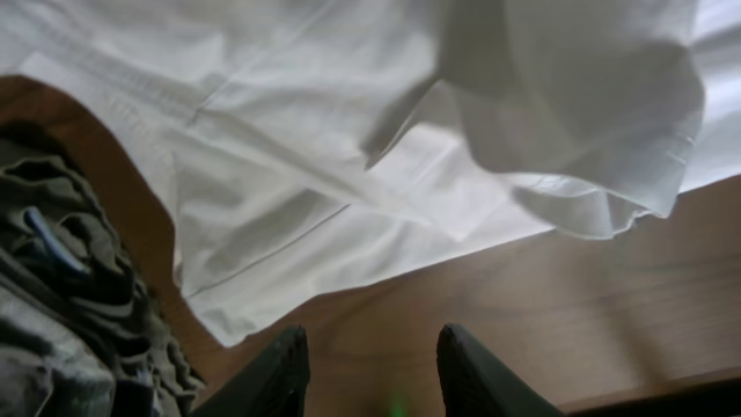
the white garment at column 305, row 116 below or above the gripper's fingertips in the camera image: above
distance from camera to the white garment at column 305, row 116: 17.1 cm
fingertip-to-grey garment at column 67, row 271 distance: 22.5 cm
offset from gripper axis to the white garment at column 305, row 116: 3.1 cm left, 3.5 cm up
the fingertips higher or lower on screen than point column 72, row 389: higher
